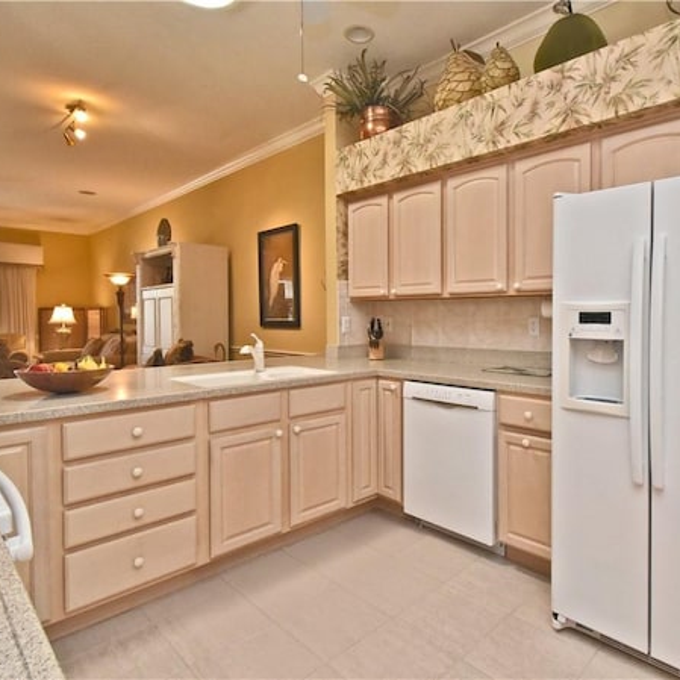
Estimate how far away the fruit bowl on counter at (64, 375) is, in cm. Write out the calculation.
Edge pixels: (16, 375), (113, 370)
Real span ≈ 38.5 cm
Span in pixels = √((113 − 16)² + (375 − 370)²) = 97 px
Focal length ≈ 470 px
Distance = focal length × real span / span in pixels = 470 × 38.5 / 97 = 186.5 cm
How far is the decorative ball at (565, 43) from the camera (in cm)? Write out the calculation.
Edge pixels: (532, 66), (606, 38)
Real span ≈ 37.2 cm
Span in pixels = √((606 − 532)² + (66 − 38)²) = 79 px
Distance = focal length × real span / span in pixels = 470 × 37.2 / 79 = 221.3 cm
